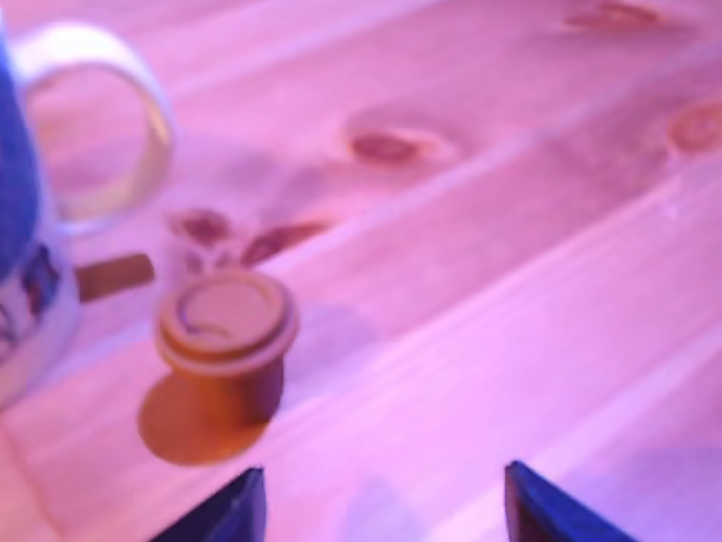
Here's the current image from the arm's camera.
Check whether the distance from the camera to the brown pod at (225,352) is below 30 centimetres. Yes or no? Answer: Yes
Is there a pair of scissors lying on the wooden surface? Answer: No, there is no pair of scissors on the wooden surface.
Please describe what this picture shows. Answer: The picture shows a small brown, cup-shaped object with a rimmed top on a pink-lit wooden surface, beside a partly visible blue and white mug, with two dark gripper tips at the lower edge.
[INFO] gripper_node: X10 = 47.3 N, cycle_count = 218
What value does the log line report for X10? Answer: The log line reports a value of 47.3 N for X10.
